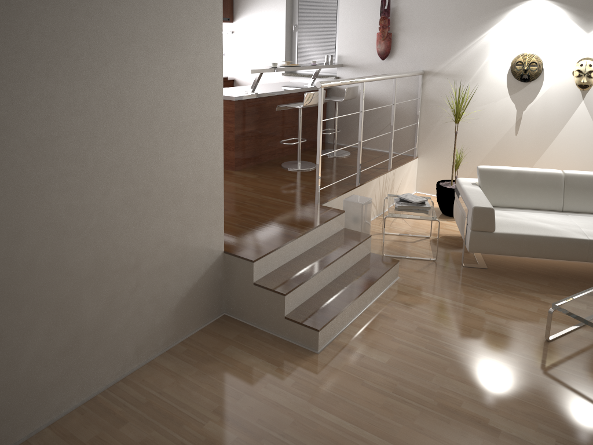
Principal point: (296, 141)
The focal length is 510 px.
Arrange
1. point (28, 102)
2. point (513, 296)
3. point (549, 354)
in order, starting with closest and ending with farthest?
point (28, 102)
point (549, 354)
point (513, 296)

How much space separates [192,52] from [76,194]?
1.01m

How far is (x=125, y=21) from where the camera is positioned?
2500 millimetres

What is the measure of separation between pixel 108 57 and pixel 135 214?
0.84 metres

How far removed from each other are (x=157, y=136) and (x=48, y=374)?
125cm

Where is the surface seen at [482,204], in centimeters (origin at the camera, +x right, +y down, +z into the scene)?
(147, 50, 403)

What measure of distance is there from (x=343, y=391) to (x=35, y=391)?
4.98 ft

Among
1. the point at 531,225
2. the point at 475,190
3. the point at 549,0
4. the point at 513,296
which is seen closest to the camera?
the point at 513,296

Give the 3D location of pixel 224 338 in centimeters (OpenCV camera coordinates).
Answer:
(-45, 123, 317)

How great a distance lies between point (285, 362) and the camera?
294 cm

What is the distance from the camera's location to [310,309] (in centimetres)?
324

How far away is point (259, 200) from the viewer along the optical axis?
440 cm

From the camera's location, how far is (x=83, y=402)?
258cm

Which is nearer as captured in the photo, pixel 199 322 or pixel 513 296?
pixel 199 322

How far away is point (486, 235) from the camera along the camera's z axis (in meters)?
4.02

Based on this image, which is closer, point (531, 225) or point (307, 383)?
point (307, 383)

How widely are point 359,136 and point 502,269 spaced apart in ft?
5.57

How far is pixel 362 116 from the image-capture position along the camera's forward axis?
190 inches

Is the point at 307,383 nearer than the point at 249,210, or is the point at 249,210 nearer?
the point at 307,383

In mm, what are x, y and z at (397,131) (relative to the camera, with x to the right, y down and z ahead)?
(1256, -125, 6305)

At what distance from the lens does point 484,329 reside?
10.9 ft

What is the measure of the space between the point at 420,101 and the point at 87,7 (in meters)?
4.46

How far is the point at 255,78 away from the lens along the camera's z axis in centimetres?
545
